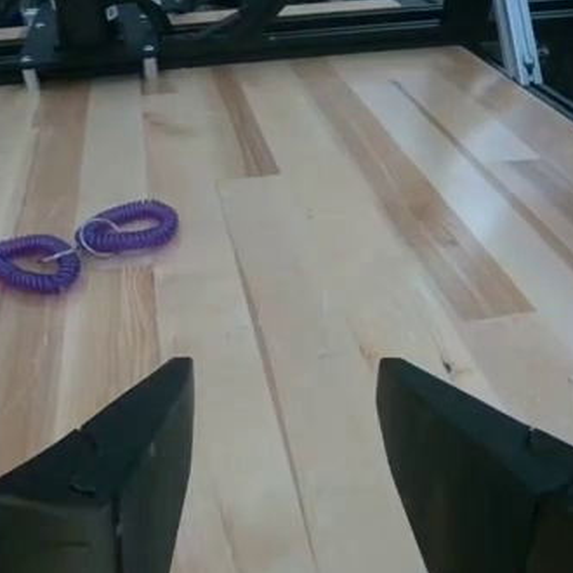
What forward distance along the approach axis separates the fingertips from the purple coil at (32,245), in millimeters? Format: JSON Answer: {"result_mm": 206}
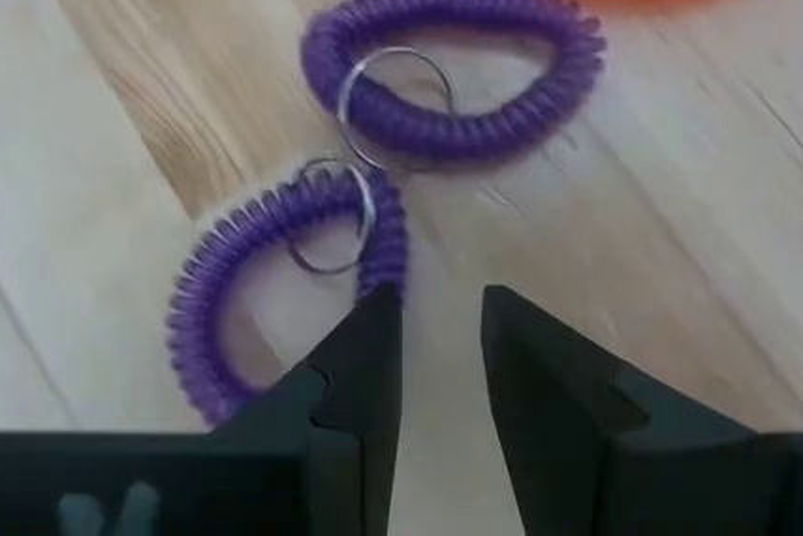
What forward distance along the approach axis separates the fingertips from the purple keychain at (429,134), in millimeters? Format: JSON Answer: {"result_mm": 17}
